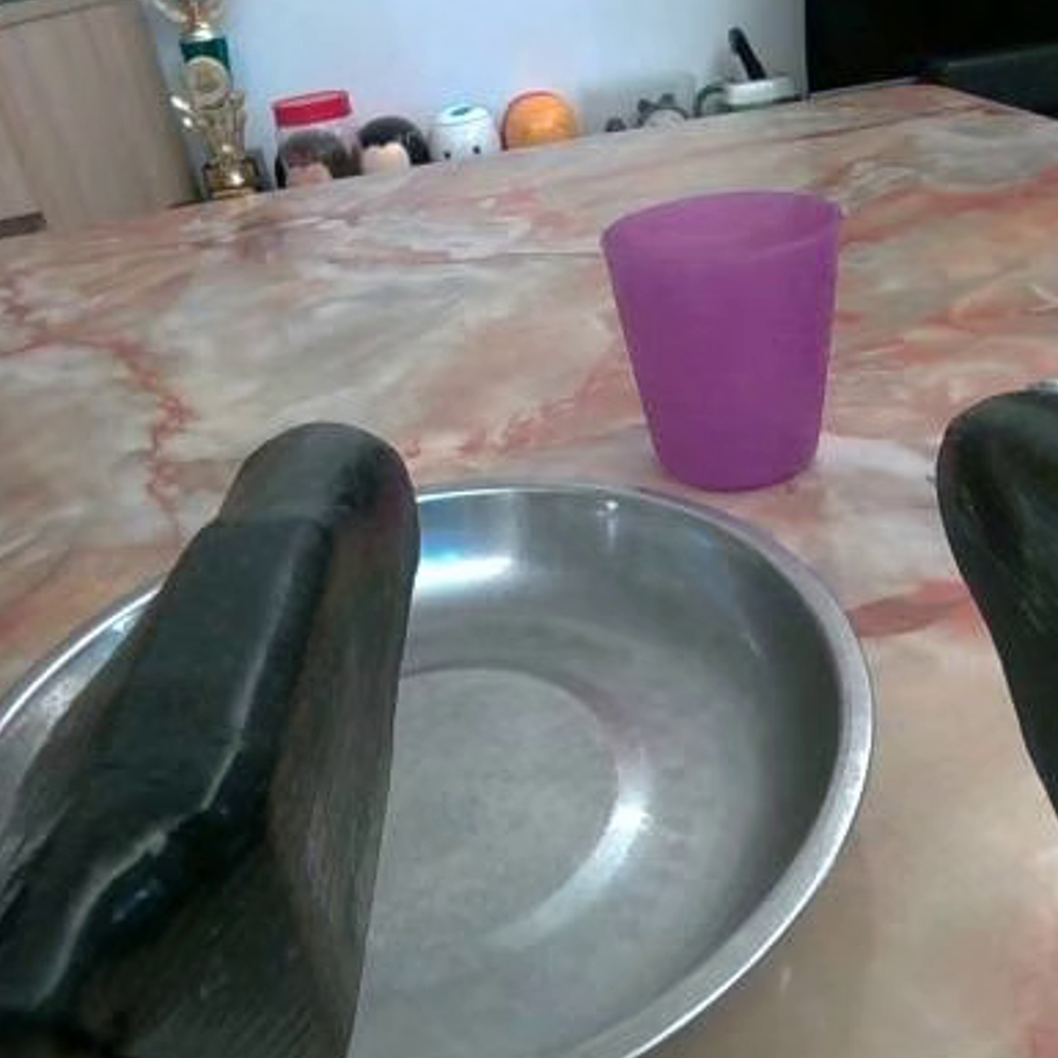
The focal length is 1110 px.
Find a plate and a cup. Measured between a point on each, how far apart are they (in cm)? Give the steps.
Plate: pixel (460, 801), depth ~ 23.9 cm
Cup: pixel (726, 333), depth ~ 30.8 cm
Offset across the image ~ 13.0 cm
Depth offset = 30.8 - 23.9 = 6.9 cm
Straight-line distance = sqrt(offset across the image**2 + depth offset**2) = sqrt(13.0**2 + 6.9**2) = 14.7 cm
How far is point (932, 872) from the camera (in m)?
0.21
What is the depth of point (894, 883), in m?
0.20
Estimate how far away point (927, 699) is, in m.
0.25
